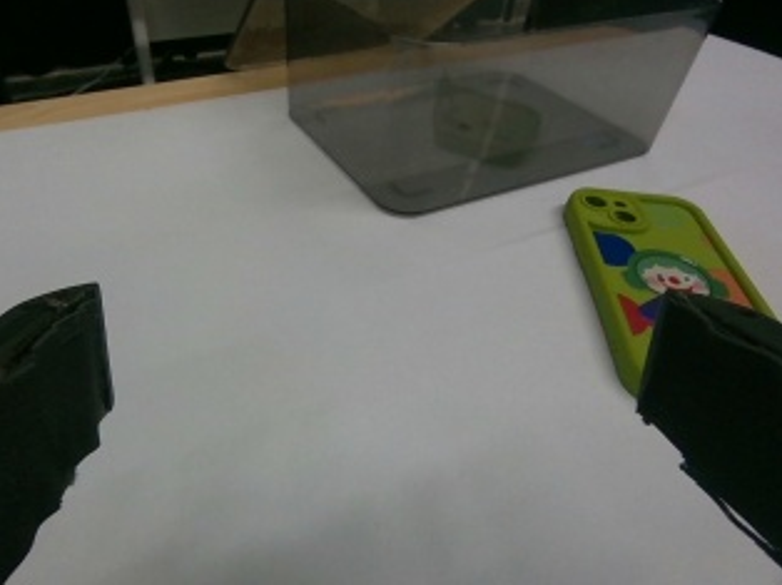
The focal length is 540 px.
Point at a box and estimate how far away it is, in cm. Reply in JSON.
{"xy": [471, 93], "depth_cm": 27.3}
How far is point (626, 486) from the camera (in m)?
0.195
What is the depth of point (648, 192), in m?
0.318
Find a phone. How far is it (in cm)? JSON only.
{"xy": [651, 250], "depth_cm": 28.2}
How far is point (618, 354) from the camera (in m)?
0.234
